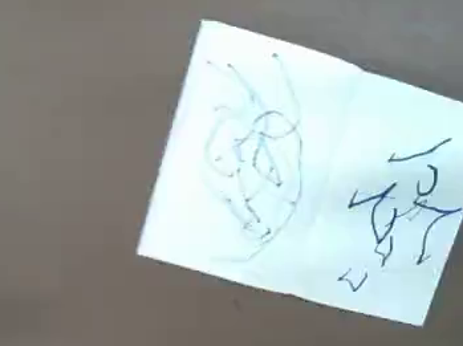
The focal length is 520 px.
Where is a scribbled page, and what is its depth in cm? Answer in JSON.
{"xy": [316, 182], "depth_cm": 45.1}
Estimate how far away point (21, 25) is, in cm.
42.3
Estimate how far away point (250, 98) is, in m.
0.44
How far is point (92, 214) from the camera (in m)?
0.46
